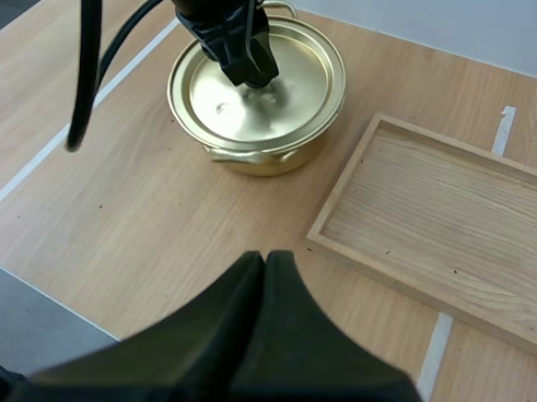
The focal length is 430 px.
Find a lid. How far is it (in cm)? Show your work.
Position in the image: (273, 118)
Opposite edges: (176, 117), (342, 62)
Span in the image = √((342 - 176)² + (117 - 62)²) = 175 px
Actual span ≈ 17.0 cm
Distance = focal length · actual span / span in the image = 430 · 17.0 / 175 = 41.8 cm
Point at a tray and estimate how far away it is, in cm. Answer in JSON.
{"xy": [524, 253], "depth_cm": 37.2}
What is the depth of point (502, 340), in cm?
33.9
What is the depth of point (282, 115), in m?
0.391
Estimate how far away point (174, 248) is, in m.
0.397
